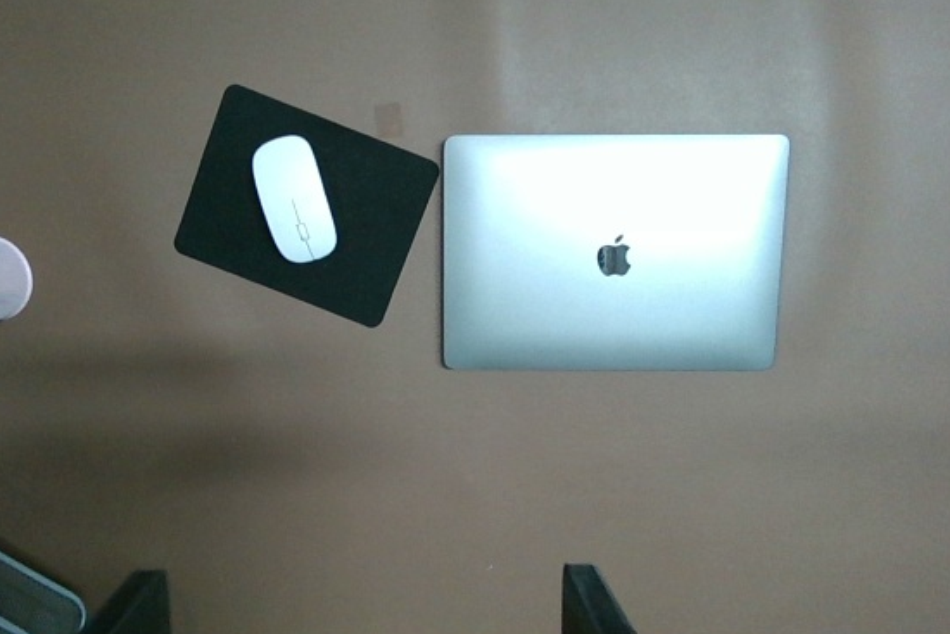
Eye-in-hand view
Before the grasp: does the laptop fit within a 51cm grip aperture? Yes.
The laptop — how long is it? Approximately 30.1cm.
